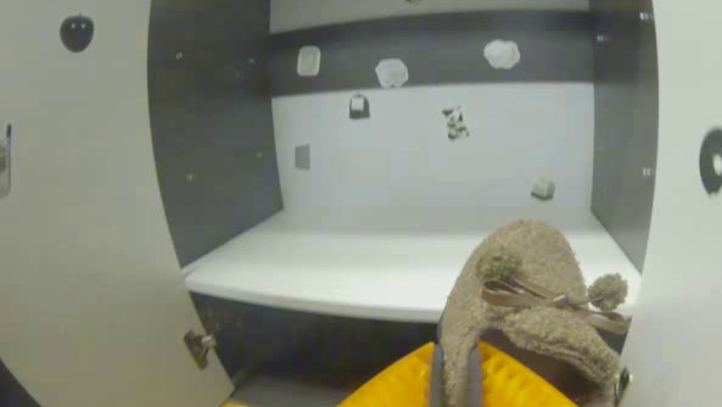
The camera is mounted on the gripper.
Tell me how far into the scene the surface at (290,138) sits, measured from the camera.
61.6 cm
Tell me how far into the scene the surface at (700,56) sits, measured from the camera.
14.7 cm
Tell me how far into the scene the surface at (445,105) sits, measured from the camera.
52.4 cm
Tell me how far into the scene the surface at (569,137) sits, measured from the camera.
48.0 cm
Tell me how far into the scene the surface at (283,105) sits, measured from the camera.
60.1 cm
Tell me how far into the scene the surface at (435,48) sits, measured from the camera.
50.2 cm
